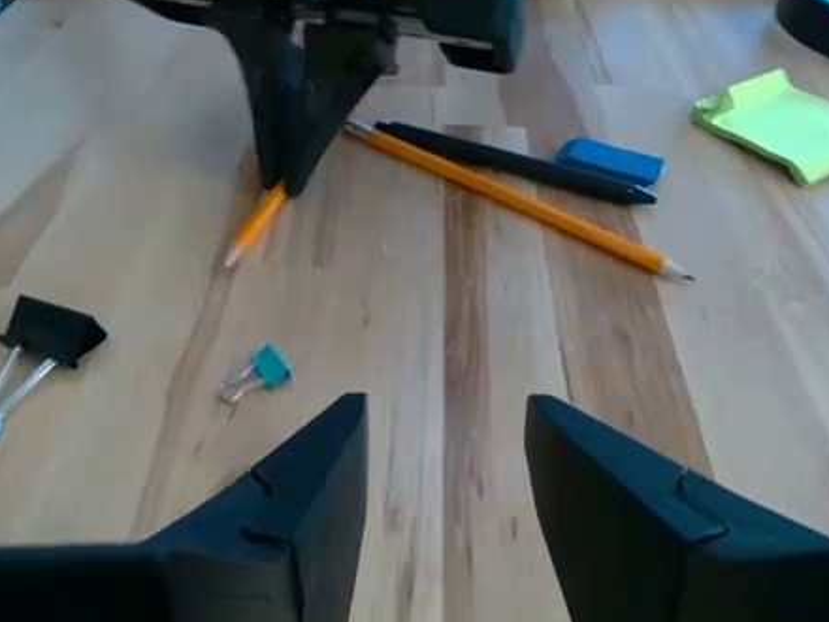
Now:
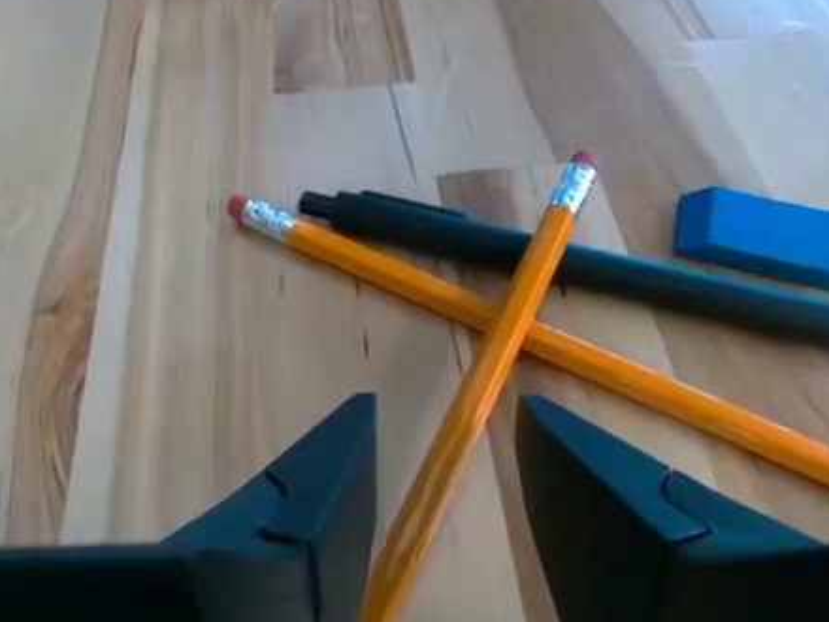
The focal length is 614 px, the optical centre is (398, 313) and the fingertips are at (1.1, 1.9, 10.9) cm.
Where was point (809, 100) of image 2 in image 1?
[654, 116]
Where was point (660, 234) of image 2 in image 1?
[550, 157]
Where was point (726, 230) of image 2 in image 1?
[579, 153]
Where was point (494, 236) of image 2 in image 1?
[466, 144]
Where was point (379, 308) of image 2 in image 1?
[406, 168]
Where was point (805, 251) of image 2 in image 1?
[614, 163]
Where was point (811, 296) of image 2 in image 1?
[609, 178]
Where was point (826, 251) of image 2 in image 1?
[625, 164]
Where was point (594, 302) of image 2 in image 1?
[510, 177]
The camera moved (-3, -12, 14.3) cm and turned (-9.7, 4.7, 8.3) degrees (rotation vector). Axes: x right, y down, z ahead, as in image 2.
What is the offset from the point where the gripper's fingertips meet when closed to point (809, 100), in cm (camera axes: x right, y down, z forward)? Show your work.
Same point in image 1: (654, 116)
Lens distortion: small
With the camera's turn undone = (654, 116) rotated by (9.7, -4.7, -8.3) degrees = (574, -32)
Shift in x = 574 - 809 = -235 px
Pixels from centre = 574 - 398 = 176 px
Depth = (focal length * move right - pixels from centre * move ahead) / shift = (614 * (-3) - 176 * 14.3) / (-235) = (-1842 - 2516.8) / (-235) = -4358.8 / (-235) = 18.5 cm
Right of the camera: about 12.5 cm
Down from the camera: about -6.5 cm
From the fingertips = (right, down, depth) - fingertips = (12.5, -6.5, 18.5) - (1.1, 1.9, 10.9) = (11.4, -8.4, 7.6) cm
Would the fingertips close on that exact spot? no
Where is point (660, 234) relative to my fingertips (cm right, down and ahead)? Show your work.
Same point in image 1: (550, 157)
Lens distortion: small
With the camera's turn undone = (550, 157) rotated by (9.7, -4.7, -8.3) degrees = (473, 26)
Shift in y = 26 - 234 = -208 px
Pixels from centre = 26 - 313 = -287 px
Depth = (focal length * move down - pixels from centre * move ahead) / shift = (614 * (-12) - (-287) * 14.3) / (-208) = (-7368 - (-4104.1)) / (-208) = -3263.9 / (-208) = 15.7 cm
Right of the camera = (x - centre x) * depth / focal length = (660 - 398) * 15.7 / 614 = 6.7 cm
Down from the camera = (y - centre y) * depth / focal length = (234 - 313) * 15.7 / 614 = -2.0 cm
From the fingertips = (right, down, depth) - fingertips = (6.7, -2.0, 15.7) - (1.1, 1.9, 10.9) = (5.6, -3.9, 4.8) cm
Would the fingertips close on that exact spot? no
